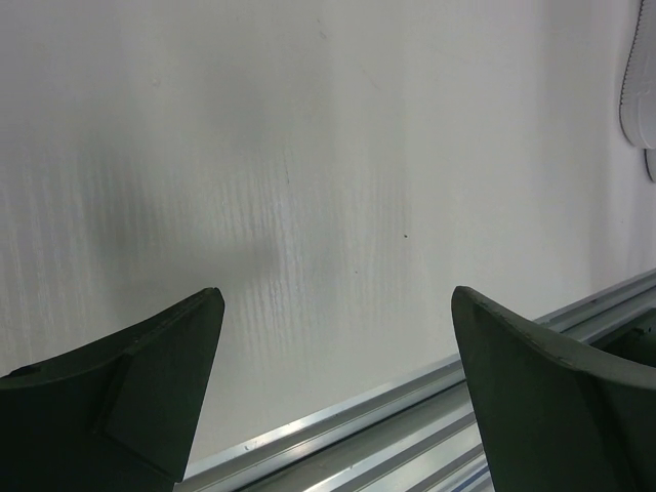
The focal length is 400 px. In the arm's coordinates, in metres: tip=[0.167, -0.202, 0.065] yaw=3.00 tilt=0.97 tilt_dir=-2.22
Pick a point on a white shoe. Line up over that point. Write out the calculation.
White shoe: pixel (639, 89)
Spot straight below the gripper: (272, 280)
Error right in the picture ≈ 0.372 m
Error up in the picture ≈ 0.152 m
Picture right, in the arm's axes = (cos(yaw), sin(yaw)) = (cos(3.00), sin(3.00)) = (-0.990, 0.141)
Picture up, in the arm's axes = (-sin(yaw), cos(yaw)) = (-0.141, -0.990)
Move = error right × picture right + error up × picture up = 0.372 × (-0.990, 0.141) + 0.152 × (-0.141, -0.990) = (-0.390, -0.098) m
Goal = tip + move = (0.167, -0.202) + (-0.390, -0.098) = (-0.223, -0.300) m
Distance to move = √((-0.390)² + (-0.098)²) = 0.402 m
Lined up before moving (within 0.02 m)? 0.402 ≥ 0.02, so no
